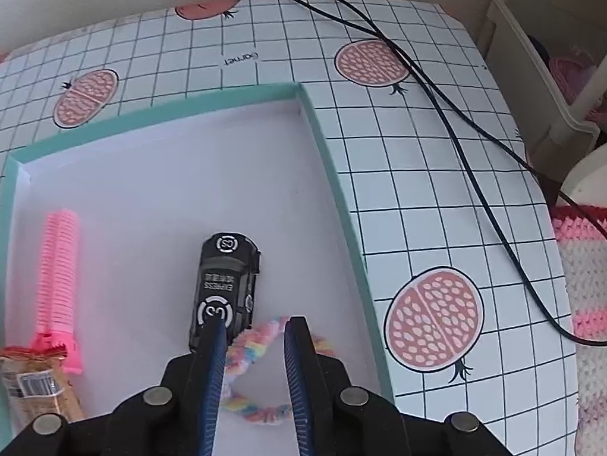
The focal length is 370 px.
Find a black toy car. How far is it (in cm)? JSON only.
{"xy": [229, 264], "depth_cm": 19.8}
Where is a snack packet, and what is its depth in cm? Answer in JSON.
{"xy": [37, 384], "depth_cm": 15.1}
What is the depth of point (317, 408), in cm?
7.4
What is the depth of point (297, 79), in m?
0.280
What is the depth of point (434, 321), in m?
0.200
